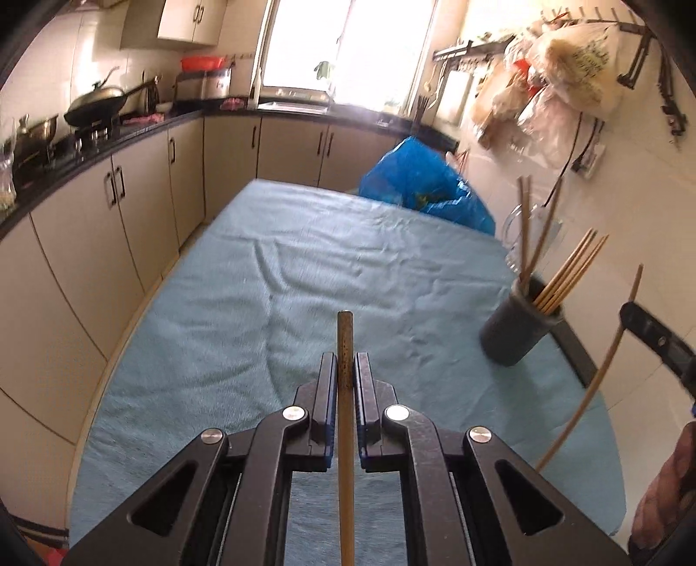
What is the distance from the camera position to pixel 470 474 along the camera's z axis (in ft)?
0.183

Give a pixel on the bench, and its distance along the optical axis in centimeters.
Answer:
[304, 270], 35.0 centimeters

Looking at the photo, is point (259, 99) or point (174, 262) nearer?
point (174, 262)

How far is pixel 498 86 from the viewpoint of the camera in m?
0.700

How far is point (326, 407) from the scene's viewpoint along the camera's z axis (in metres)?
0.085

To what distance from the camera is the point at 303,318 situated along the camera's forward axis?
0.291 meters

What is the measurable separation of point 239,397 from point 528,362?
0.374 m

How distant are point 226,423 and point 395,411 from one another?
17.2 centimetres

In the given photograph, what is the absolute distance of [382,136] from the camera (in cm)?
124.7

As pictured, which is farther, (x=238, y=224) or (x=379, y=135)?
(x=379, y=135)

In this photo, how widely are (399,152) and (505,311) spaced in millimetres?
607

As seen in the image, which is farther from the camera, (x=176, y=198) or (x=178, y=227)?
(x=178, y=227)

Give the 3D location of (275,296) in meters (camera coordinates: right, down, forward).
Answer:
(-0.082, 0.006, 0.305)

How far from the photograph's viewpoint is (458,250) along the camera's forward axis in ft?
1.626

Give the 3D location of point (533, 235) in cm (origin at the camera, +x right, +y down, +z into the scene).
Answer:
(39.7, -11.7, 45.4)

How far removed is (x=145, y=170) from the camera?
0.795 m

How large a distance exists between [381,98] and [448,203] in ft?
4.948

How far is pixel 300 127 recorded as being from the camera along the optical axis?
1.209m
